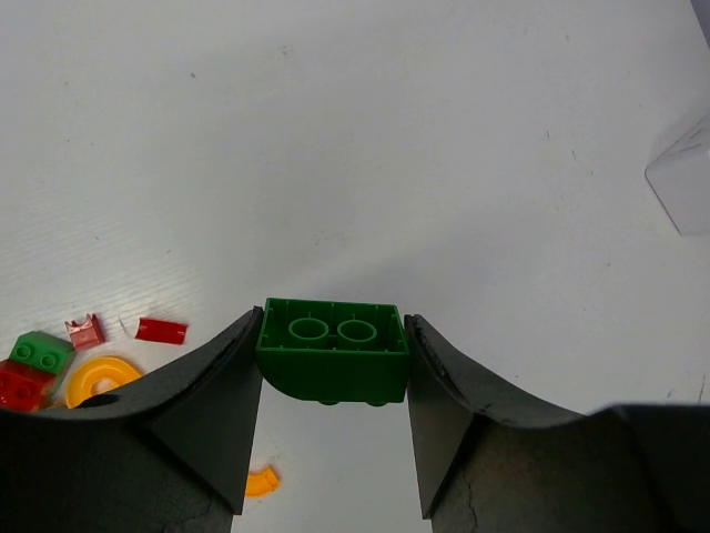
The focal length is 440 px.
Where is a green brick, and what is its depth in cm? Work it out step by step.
Position in the image: (333, 347)
Edge pixels: (329, 405), (335, 303)
Size in pixels = √((335 − 329)² + (405 − 303)²) = 102 px
Real size ≈ 3.6 cm
Depth = focal length × real size / size in pixels = 440 × 3.6 / 102 = 15.5 cm
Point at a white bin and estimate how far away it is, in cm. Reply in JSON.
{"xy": [682, 183], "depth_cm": 45.2}
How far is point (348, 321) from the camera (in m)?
0.15
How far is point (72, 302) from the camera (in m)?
0.31
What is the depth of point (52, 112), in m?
0.32
